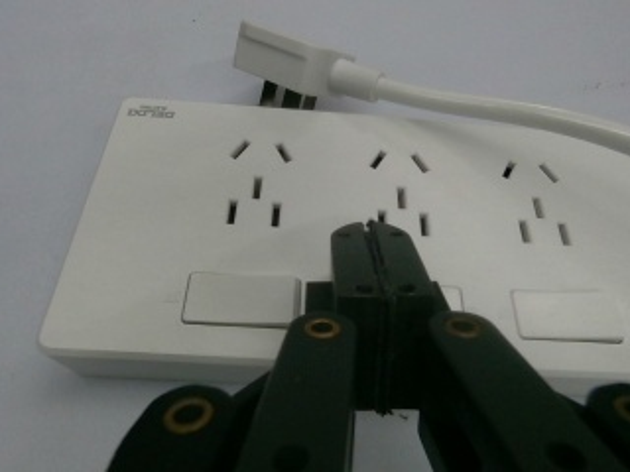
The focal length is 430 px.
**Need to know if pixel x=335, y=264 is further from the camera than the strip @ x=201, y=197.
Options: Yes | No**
No

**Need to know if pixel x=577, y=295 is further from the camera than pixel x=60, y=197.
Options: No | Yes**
No

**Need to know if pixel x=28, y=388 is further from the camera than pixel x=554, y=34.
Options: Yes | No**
No

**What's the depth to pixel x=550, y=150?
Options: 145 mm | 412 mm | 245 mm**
145 mm

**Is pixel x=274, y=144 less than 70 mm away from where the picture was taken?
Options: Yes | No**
No

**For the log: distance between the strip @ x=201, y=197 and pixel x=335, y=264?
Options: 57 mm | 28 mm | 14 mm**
57 mm

